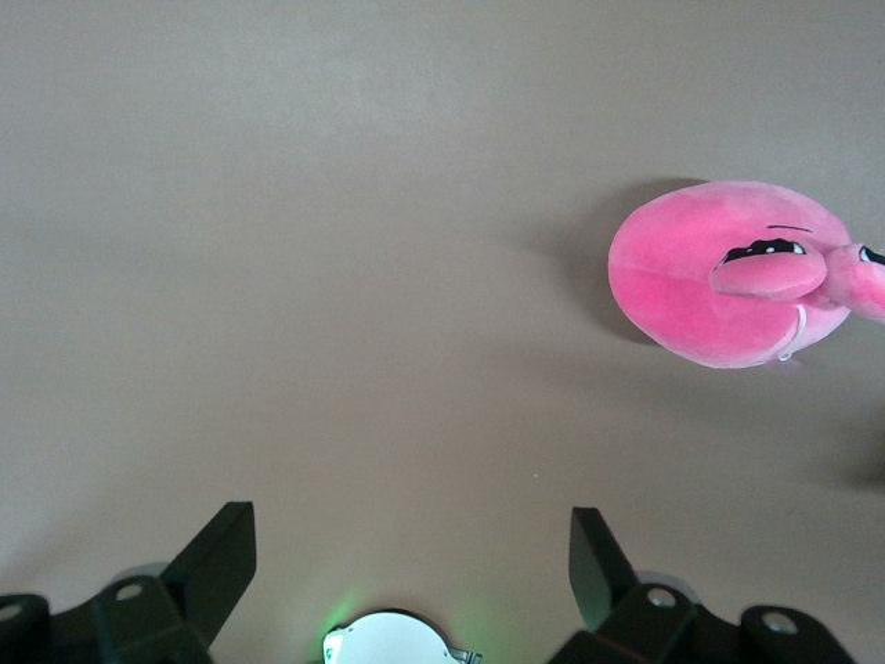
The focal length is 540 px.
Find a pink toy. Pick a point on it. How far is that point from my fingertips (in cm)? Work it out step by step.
Where the fingertips would meet: pixel (412, 540), depth ≈ 16.4 cm
Pink toy: pixel (736, 273), depth ≈ 33.7 cm
Forward = object depth - fingertip depth = 33.7 - 16.4 = 17.3 cm
Right of the fingertips ≈ 19.4 cm
Down from the fingertips ≈ -10.3 cm
Straight-line distance = √(forward² + right² + down²) = √(17.3² + 19.4² + (-10.3)²) = 28.0 cm
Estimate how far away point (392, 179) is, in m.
0.521
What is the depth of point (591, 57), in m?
0.469
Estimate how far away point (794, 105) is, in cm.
45.9
